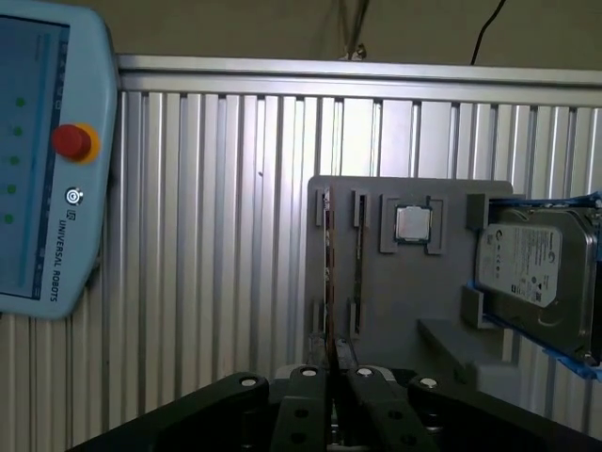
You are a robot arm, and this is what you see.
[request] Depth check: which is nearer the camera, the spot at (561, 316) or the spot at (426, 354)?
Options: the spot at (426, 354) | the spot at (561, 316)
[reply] the spot at (561, 316)
